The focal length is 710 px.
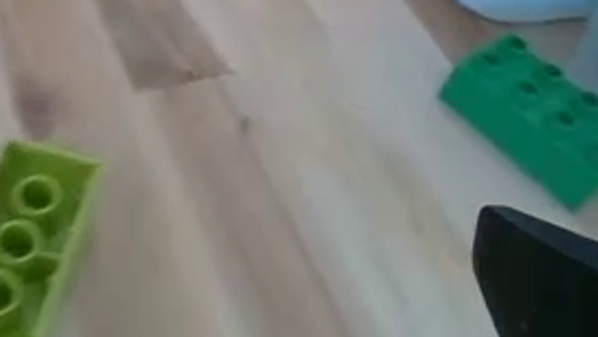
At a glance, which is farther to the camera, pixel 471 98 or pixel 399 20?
pixel 399 20

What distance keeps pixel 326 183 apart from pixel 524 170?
7.6 centimetres

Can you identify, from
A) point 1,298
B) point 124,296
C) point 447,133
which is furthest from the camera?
point 447,133

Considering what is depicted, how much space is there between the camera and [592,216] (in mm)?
279

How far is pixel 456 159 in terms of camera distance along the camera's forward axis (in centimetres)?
27.9

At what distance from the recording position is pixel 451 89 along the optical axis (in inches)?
11.34

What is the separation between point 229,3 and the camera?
0.977ft

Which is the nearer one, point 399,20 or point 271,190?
point 271,190

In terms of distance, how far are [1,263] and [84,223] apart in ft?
0.089

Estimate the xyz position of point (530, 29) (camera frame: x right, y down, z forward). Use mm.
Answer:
(98, -61, 331)

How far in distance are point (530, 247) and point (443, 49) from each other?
220mm

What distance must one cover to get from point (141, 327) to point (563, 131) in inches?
6.35

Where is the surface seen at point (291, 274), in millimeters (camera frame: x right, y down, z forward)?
(-3, 33, 233)

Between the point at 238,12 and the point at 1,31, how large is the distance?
0.321 ft

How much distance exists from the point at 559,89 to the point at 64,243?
18.6cm

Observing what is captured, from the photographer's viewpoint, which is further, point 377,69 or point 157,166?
point 377,69

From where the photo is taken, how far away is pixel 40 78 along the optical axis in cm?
25.1

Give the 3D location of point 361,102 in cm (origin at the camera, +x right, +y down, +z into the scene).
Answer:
(2.3, -2.6, 28.4)

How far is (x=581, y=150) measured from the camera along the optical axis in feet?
0.884

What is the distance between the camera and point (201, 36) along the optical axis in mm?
284

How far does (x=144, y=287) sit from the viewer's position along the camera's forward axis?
0.712 feet

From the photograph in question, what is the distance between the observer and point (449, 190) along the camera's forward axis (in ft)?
0.885

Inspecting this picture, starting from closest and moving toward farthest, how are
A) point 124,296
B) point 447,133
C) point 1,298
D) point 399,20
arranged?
point 1,298 < point 124,296 < point 447,133 < point 399,20
